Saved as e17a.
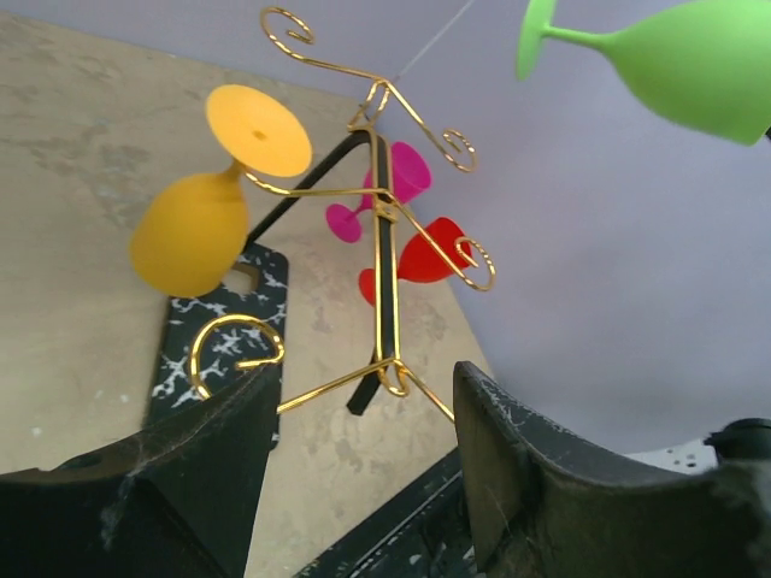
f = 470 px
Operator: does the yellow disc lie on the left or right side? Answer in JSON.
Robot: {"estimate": "left"}
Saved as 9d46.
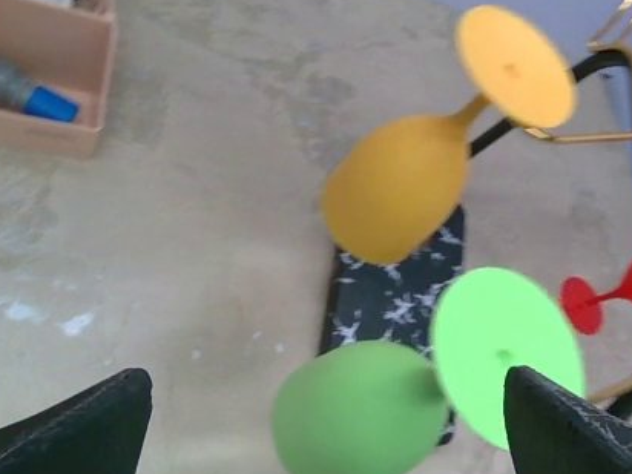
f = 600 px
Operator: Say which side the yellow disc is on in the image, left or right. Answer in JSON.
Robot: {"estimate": "right"}
